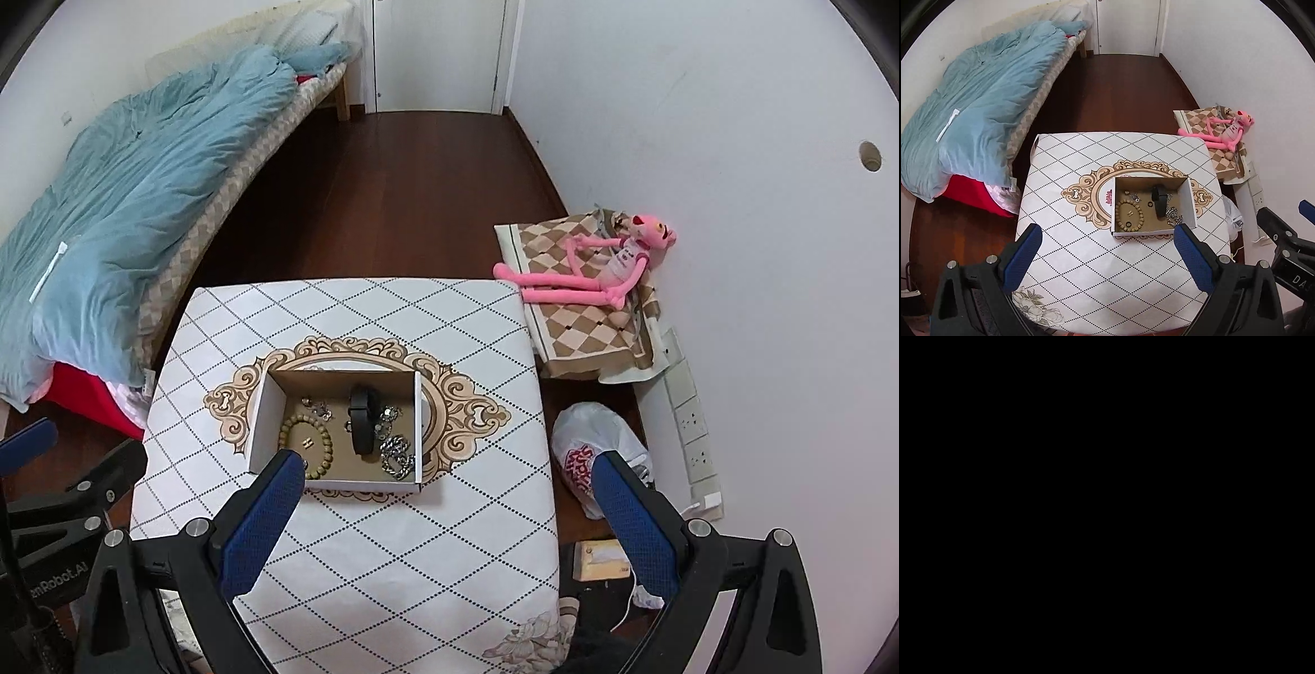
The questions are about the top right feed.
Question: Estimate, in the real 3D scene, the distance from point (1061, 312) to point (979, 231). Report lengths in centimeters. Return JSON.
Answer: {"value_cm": 89.5}

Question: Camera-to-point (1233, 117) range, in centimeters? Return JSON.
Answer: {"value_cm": 74.2}

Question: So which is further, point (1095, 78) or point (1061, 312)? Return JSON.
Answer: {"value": "point (1095, 78)"}

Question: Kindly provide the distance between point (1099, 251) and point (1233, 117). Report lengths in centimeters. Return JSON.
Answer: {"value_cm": 100.9}

